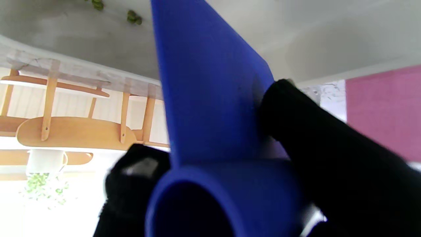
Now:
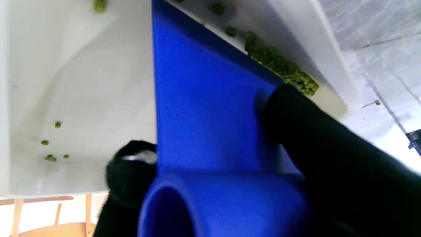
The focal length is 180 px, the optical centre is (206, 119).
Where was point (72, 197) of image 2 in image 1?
[108, 94]
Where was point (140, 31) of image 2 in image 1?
out of view
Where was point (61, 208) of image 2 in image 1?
[96, 102]
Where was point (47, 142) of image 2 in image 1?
out of view
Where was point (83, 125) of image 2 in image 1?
out of view
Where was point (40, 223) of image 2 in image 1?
[74, 112]
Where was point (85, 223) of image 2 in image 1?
[120, 124]
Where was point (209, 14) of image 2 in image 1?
out of view
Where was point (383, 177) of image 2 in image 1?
on the gripper
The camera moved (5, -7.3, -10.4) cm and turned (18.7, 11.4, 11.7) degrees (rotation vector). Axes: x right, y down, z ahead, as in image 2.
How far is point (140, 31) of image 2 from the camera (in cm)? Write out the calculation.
In image 1: out of view, so can't triangulate
Estimated depth ≈ 9.5 cm
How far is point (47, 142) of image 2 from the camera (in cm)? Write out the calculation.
In image 1: out of view, so can't triangulate
Estimated depth ≈ 17.4 cm
